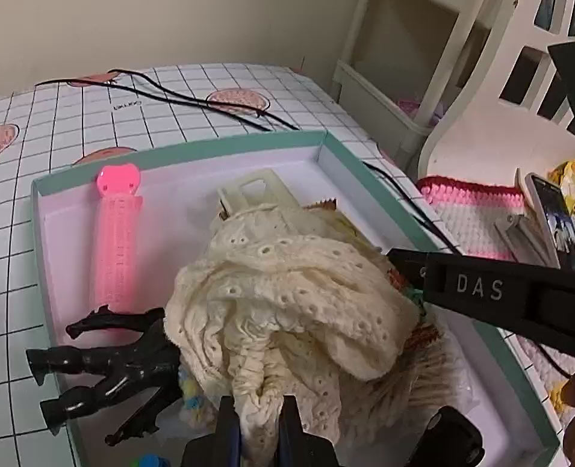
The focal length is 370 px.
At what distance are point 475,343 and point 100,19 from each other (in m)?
0.518

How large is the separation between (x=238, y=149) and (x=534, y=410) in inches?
10.69

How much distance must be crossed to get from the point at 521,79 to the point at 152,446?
0.496 metres

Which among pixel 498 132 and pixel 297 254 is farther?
pixel 498 132

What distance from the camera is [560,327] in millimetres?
72

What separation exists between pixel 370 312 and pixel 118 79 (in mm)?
401

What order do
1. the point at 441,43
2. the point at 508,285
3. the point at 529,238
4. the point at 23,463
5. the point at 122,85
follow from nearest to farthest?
the point at 508,285 < the point at 23,463 < the point at 529,238 < the point at 122,85 < the point at 441,43

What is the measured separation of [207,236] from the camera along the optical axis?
23.0 cm

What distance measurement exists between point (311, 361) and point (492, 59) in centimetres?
29.3

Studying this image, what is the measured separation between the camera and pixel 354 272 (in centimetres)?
12.9

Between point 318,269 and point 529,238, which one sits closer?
point 318,269

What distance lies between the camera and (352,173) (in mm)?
290

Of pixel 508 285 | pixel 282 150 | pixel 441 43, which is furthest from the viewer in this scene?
pixel 441 43

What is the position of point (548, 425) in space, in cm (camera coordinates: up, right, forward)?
(-10.3, 16.4, 16.1)

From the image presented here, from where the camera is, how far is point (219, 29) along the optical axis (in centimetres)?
45.5

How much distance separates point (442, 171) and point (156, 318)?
31.4 cm

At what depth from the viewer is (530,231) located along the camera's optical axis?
339mm

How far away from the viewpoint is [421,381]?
0.168 meters

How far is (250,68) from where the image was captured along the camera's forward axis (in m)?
0.454

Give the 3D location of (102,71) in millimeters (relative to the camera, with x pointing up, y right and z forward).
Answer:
(232, -236, 421)

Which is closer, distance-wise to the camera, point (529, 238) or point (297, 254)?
point (297, 254)

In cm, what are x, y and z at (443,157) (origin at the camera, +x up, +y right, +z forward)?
(8.1, 15.6, 34.6)

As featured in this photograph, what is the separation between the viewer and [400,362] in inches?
6.44
